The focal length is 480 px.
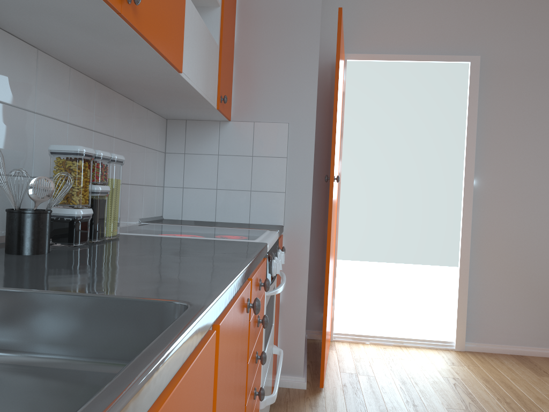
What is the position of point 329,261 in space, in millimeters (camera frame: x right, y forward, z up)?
(366, 2514, -322)

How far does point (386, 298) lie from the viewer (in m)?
10.4

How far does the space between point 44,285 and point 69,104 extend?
0.98 meters

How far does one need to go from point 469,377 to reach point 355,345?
77 centimetres

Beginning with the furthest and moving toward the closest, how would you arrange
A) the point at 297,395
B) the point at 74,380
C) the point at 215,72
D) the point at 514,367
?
the point at 514,367 > the point at 297,395 > the point at 215,72 > the point at 74,380

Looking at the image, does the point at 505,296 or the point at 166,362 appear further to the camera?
the point at 505,296

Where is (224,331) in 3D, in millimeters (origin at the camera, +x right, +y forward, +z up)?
(-59, 790, -217)

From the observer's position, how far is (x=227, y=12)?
2307 mm

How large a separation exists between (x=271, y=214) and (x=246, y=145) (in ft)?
1.31

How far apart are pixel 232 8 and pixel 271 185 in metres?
0.93

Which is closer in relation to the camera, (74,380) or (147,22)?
(74,380)

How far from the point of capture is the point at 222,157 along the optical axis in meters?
2.58

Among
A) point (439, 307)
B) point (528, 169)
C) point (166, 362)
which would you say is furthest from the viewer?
point (439, 307)

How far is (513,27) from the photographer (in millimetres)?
3297

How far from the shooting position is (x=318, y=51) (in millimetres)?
2526

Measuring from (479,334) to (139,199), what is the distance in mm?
2552

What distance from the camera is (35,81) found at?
4.48 ft

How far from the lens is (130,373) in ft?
1.32

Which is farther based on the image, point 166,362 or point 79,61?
point 79,61

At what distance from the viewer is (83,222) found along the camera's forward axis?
1260 mm

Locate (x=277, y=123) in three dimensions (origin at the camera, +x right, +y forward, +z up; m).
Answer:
(0.09, 2.55, 0.41)

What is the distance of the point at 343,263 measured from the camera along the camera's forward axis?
15676mm

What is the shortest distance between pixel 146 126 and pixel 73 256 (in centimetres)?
133
